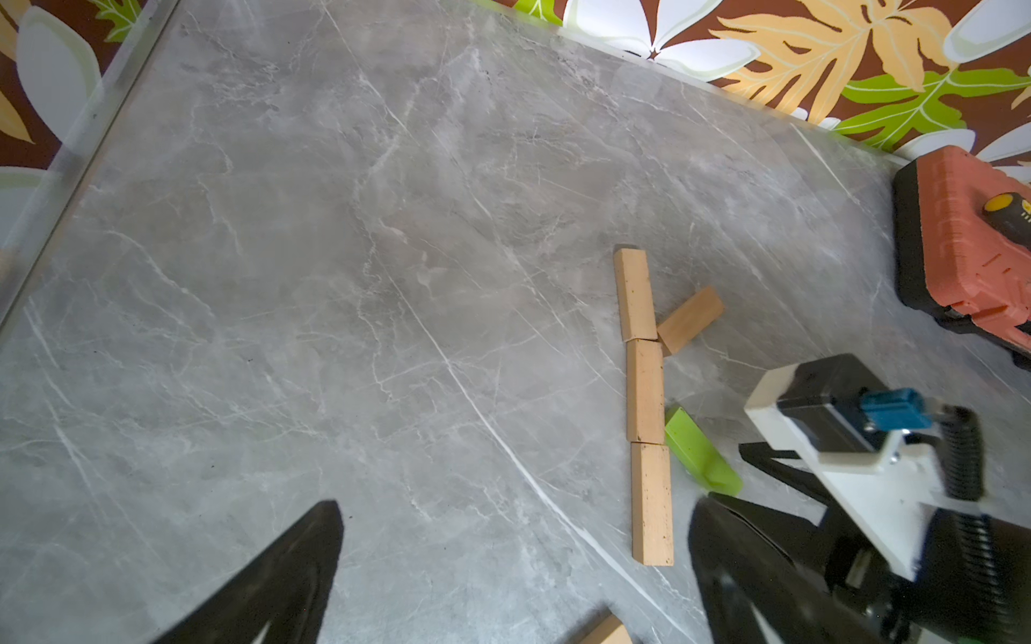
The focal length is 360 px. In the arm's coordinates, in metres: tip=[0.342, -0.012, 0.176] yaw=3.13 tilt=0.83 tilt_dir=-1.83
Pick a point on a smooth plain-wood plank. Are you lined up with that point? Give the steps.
Smooth plain-wood plank: at (646, 390)
Where the gripper would land, going straight down: (450, 477)
Error right in the image ≈ 0.147 m
Error up in the image ≈ 0.058 m
Image right, in the arm's axes = (cos(yaw), sin(yaw)) = (cos(3.13), sin(3.13)) = (-1.000, 0.012)
Image up, in the arm's axes = (-sin(yaw), cos(yaw)) = (-0.012, -1.000)
Move = error right * image right + error up * image up = 0.147 * (-1.000, 0.012) + 0.058 * (-0.012, -1.000) = (-0.148, -0.056) m
New position = tip + move = (0.342, -0.012) + (-0.148, -0.056) = (0.194, -0.068) m
Distance to move = sqrt((-0.148)^2 + (-0.056)^2) = 0.158 m
Lined up (within 0.02 m)? 0.158 >= 0.02, so no
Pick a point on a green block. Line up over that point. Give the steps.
Green block: at (689, 444)
Where the gripper would land, going straight down: (450, 477)
Error right in the image ≈ 0.183 m
Error up in the image ≈ 0.020 m
Image right, in the arm's axes = (cos(yaw), sin(yaw)) = (cos(3.13), sin(3.13)) = (-1.000, 0.012)
Image up, in the arm's axes = (-sin(yaw), cos(yaw)) = (-0.012, -1.000)
Move = error right * image right + error up * image up = 0.183 * (-1.000, 0.012) + 0.020 * (-0.012, -1.000) = (-0.183, -0.018) m
New position = tip + move = (0.342, -0.012) + (-0.183, -0.018) = (0.159, -0.030) m
Distance to move = sqrt((-0.183)^2 + (-0.018)^2) = 0.184 m
Lined up already (within 0.02 m)? 0.184 >= 0.02, so no
